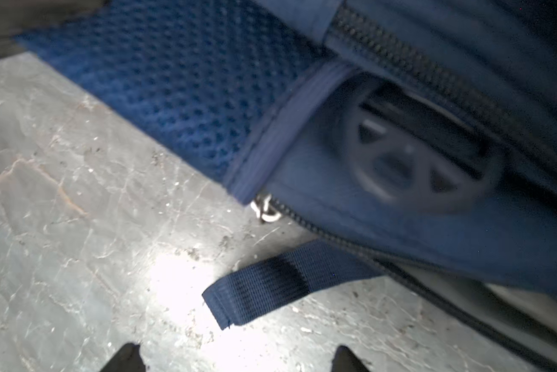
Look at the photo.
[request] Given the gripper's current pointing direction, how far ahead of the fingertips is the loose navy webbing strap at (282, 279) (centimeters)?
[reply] 6.2 cm
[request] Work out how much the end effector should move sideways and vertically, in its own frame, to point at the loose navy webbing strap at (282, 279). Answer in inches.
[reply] Right by 1.0 in; down by 1.0 in
